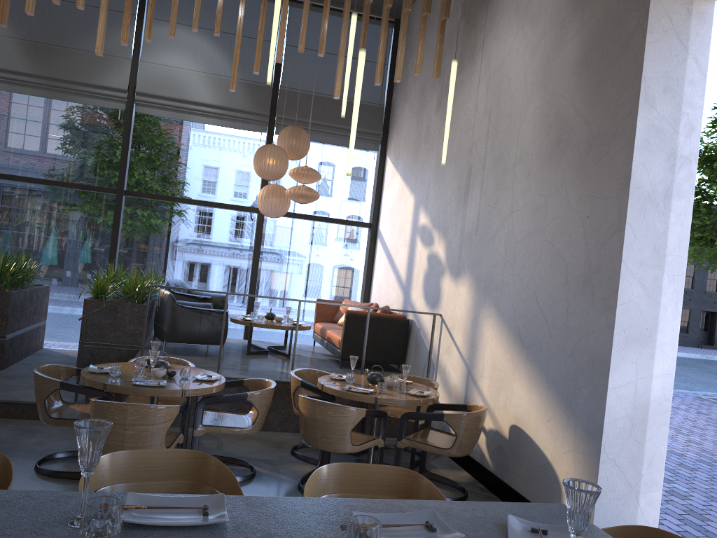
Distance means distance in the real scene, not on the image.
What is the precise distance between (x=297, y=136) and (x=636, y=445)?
5937mm

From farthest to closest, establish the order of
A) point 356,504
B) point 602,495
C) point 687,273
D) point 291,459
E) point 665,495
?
1. point 687,273
2. point 665,495
3. point 291,459
4. point 602,495
5. point 356,504

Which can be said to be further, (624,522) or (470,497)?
(470,497)

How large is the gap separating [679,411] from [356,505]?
36.5ft

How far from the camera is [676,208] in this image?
13.5 feet

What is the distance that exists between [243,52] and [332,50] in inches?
55.3

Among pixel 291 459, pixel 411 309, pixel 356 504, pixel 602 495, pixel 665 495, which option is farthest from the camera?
pixel 411 309

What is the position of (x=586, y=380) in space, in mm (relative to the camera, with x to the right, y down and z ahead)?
(1559, 764, 4249)

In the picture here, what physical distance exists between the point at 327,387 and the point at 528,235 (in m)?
2.14

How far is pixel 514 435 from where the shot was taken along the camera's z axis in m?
5.10

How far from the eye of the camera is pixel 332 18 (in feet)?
32.2

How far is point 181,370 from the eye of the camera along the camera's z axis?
4.91 meters

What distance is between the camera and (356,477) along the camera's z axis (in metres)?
2.25

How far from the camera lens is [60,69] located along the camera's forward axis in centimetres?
884

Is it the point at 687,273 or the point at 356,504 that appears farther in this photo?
the point at 687,273

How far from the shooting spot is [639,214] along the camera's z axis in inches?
160

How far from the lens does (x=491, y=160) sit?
6.13 meters

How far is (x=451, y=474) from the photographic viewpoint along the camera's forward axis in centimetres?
570

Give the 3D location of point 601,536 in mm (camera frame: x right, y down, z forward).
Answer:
(657, 721, 1677)

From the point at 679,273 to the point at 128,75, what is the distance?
7922 millimetres

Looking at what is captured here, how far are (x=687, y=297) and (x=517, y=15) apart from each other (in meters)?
30.2

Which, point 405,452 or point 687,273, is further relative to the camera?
point 687,273

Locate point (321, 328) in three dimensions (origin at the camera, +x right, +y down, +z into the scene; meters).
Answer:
(-0.53, 0.87, 8.97)
